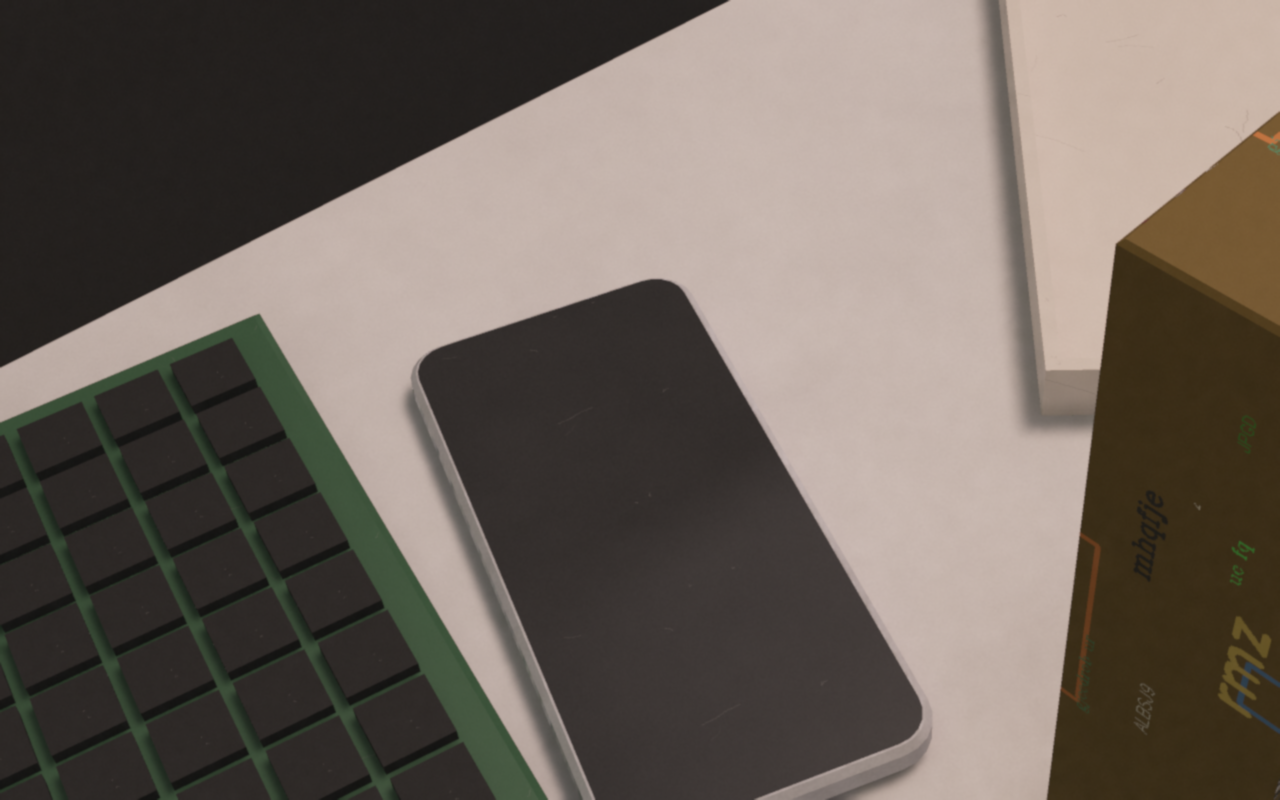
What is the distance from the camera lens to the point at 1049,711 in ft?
1.31

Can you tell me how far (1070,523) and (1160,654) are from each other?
0.492 ft

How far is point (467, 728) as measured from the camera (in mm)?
393

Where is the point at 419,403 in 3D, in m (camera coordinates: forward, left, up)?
(0.465, 0.052, -0.001)

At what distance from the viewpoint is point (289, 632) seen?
41.0 centimetres

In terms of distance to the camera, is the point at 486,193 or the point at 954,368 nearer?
the point at 954,368

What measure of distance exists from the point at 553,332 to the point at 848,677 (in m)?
0.12

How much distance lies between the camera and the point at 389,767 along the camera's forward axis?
1.268 ft

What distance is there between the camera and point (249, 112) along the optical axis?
0.67 meters

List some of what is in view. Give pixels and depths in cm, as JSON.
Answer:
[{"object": "phone", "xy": [664, 560], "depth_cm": 42.5}]

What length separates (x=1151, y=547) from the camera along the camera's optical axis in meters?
0.27

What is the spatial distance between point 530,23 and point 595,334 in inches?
10.80

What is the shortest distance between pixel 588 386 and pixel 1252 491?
0.23 metres

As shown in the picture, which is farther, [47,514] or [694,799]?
[47,514]

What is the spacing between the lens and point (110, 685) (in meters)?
0.41

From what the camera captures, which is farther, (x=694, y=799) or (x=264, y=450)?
(x=264, y=450)

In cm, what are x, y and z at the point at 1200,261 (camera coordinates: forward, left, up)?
(23.6, -6.7, 1.7)

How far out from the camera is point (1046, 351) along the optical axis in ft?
1.47
